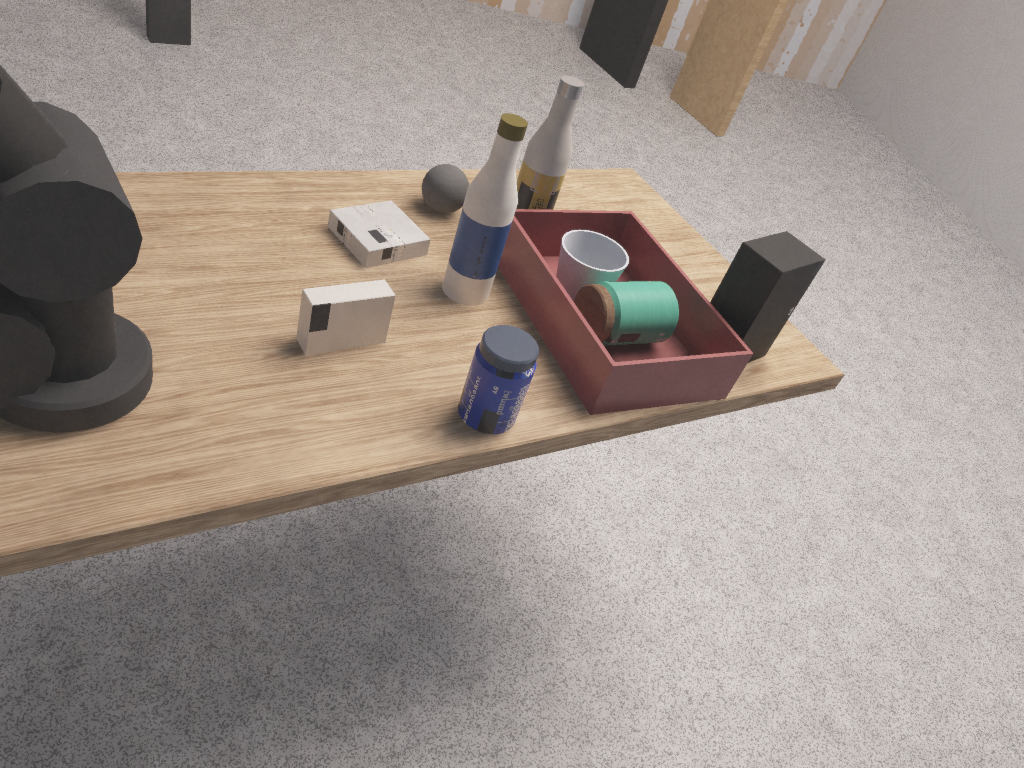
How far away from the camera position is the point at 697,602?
1650mm

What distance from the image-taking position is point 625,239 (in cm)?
113.7

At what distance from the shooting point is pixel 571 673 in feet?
4.768

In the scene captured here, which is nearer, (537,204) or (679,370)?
(679,370)

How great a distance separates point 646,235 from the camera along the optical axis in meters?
1.094

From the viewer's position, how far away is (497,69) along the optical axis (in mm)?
3505

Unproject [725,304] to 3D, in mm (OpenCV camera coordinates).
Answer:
(266, -99, 998)

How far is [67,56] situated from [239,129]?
2.041 feet

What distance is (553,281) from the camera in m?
0.945

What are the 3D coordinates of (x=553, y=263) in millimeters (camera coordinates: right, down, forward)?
(57, -166, 1108)

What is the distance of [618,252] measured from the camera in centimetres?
103.9

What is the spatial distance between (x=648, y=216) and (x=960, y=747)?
120.8 cm

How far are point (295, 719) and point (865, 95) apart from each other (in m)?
4.525

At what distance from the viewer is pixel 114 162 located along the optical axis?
7.304 ft

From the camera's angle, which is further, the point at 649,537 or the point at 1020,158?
the point at 1020,158

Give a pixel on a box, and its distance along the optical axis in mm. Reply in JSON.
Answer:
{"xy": [765, 288], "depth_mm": 949}

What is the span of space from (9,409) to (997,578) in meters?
2.103

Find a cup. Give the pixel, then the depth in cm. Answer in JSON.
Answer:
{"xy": [592, 255], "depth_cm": 106.1}

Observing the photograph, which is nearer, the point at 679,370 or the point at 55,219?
the point at 55,219
